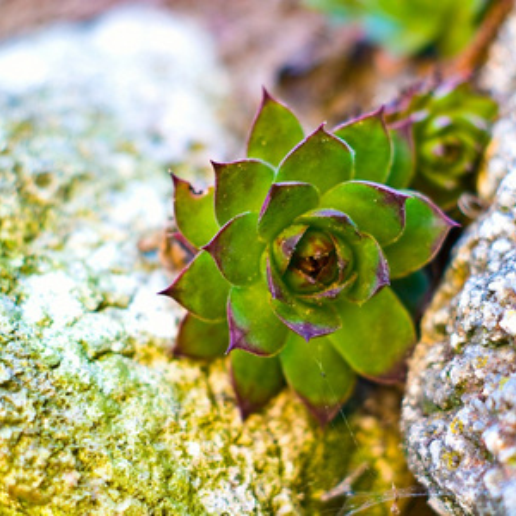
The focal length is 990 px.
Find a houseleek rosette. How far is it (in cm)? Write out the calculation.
Location: (303, 262)
Edge pixels: (262, 406), (327, 131)
Size in the image = √((327 - 262)² + (406 - 131)²) = 283 px
Physical size ≈ 5.9 cm
Depth = focal length · physical size / size in the image = 990 · 5.9 / 283 = 20.6 cm
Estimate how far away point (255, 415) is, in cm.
21.9
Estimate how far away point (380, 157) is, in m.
0.217
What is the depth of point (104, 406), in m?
0.201
